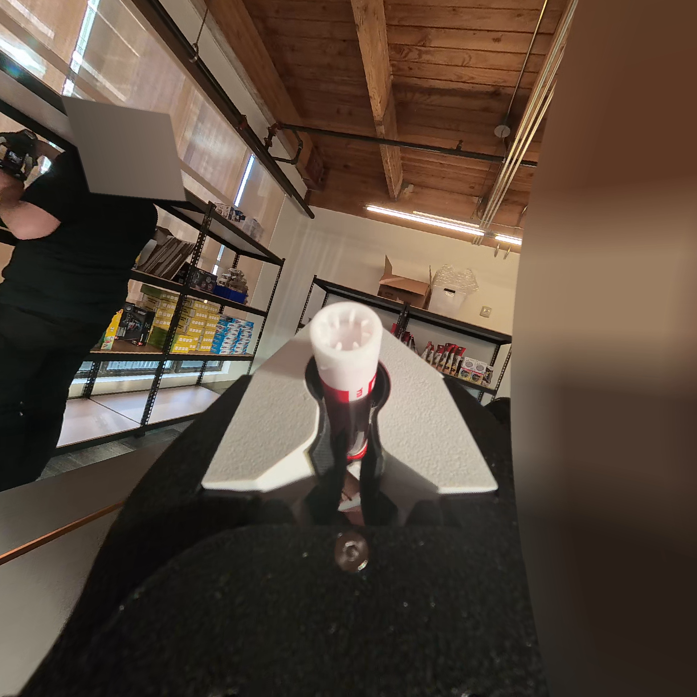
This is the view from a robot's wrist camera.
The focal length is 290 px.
Q1. Tell me the distance from the camera to point (8, 81). Round it.
A1. 1.2m

Q2. How much extra depth does point (478, 321) have over point (391, 36)? Round it.
A2. 1.6m

Q3. How far off is point (316, 226) from whoever took this picture? Round it.
A3. 4.4m

Q4. Depth order question: does point (488, 442) come after point (234, 94) going away from the camera?
A4. no

Q5. What is the depth value of point (277, 0)? Round it.
A5. 2.3m

Q6. I want to know how far point (8, 81) is from point (478, 321). Round it.
A6. 4.1m

Q7. Distance, point (234, 94) to point (391, 36)? Round it.
A7. 1.5m

Q8. Find the distance between point (316, 226) and point (488, 442). Round it.
A8. 4.8m

